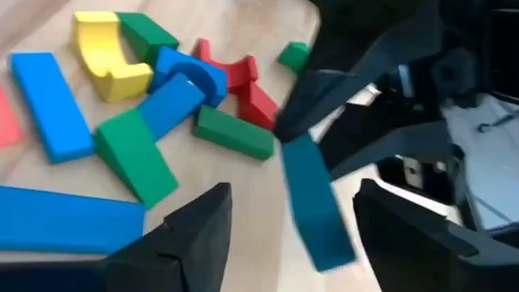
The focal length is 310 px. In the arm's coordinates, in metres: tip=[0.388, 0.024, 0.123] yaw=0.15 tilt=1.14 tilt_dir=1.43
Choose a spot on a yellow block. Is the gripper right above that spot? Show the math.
Yellow block: at (120, 78)
Where the gripper would land: (293, 191)
Offset right in the picture ≈ -0.070 m
Offset up in the picture ≈ 0.112 m
Picture right, in the arm's axes = (cos(yaw), sin(yaw)) = (cos(0.15), sin(0.15)) = (0.989, 0.149)
Picture up, in the arm's axes = (-sin(yaw), cos(yaw)) = (-0.149, 0.989)
Move = offset right · picture right + offset up · picture up = -0.070 · (0.989, 0.149) + 0.112 · (-0.149, 0.989) = (-0.086, 0.100) m
New position = tip + move = (0.388, 0.024) + (-0.086, 0.100) = (0.302, 0.124) m
Length of the move = √((-0.086)² + 0.100²) = 0.132 m
Lined up (within 0.02 m)? 0.132 ≥ 0.02, so no
